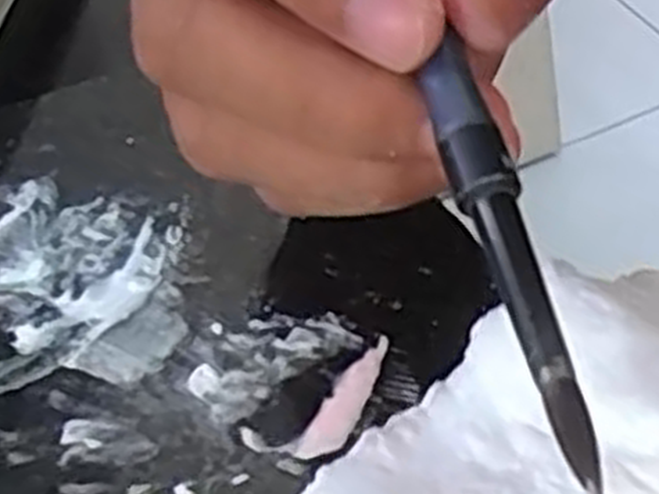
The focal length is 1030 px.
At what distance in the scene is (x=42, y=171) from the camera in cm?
25.6

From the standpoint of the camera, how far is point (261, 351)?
0.653ft

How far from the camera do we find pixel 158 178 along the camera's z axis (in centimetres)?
24.4

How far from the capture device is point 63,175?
0.831 feet

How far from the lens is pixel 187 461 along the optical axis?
0.18m

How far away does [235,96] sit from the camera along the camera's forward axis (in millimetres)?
149

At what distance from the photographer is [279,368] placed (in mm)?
195

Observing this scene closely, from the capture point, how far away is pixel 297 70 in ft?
0.48

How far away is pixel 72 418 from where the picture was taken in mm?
198
